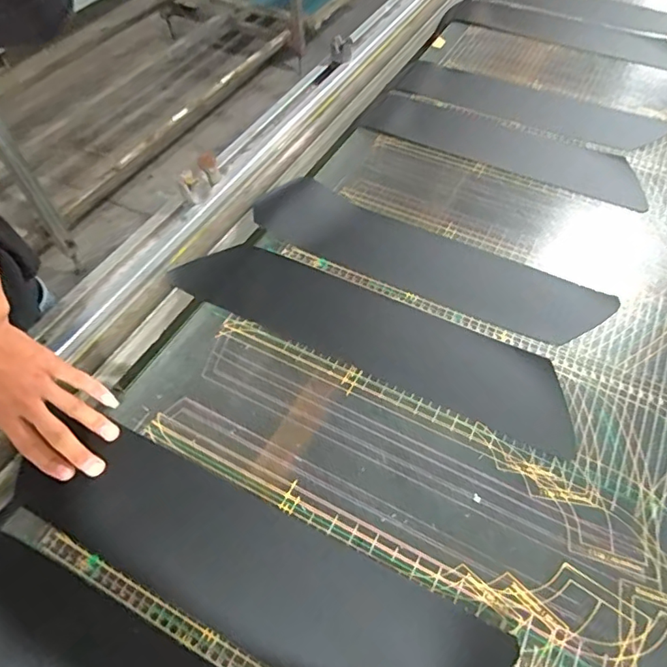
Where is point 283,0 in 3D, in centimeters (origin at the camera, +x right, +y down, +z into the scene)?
(-19.5, -132.1, 205.2)

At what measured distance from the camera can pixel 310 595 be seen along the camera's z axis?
0.428 meters

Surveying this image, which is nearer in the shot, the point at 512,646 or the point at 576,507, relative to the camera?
the point at 512,646

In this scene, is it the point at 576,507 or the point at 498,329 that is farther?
the point at 498,329

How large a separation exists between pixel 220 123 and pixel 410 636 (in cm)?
196.9

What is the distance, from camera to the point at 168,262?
0.634 meters

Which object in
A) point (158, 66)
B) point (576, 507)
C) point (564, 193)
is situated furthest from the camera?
point (158, 66)

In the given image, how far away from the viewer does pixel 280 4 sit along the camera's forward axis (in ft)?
6.755

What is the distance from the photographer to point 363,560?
1.436 feet

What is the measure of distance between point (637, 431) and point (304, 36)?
6.847 ft

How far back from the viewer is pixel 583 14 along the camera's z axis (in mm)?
1001

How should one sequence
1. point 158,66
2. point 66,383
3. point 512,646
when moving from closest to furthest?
point 512,646 → point 66,383 → point 158,66

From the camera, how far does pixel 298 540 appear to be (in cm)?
45.0

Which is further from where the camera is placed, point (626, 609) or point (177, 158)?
point (177, 158)

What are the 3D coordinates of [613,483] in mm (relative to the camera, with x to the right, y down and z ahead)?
(261, 140, 460)

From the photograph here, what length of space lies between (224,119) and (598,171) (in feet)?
5.535

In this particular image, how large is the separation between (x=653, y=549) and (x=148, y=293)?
57.7 centimetres

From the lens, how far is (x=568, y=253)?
627mm

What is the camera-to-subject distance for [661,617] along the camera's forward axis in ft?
1.298

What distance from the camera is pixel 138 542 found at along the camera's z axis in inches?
17.94

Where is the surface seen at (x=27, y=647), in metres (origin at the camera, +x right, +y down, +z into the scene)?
(-0.243, 0.250, 0.415)

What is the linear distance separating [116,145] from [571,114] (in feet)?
5.793

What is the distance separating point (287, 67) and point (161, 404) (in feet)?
6.419
